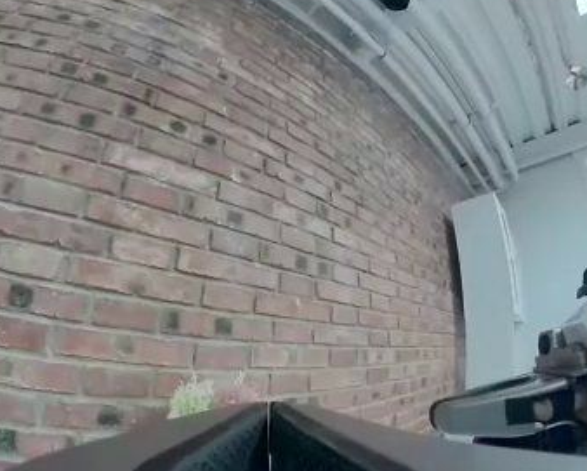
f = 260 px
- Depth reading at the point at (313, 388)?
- 59.6 cm
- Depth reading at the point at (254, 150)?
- 69.4 cm
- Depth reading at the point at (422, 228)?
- 128.7 cm
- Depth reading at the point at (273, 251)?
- 63.7 cm
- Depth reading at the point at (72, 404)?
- 28.1 cm
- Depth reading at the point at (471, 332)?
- 120.2 cm
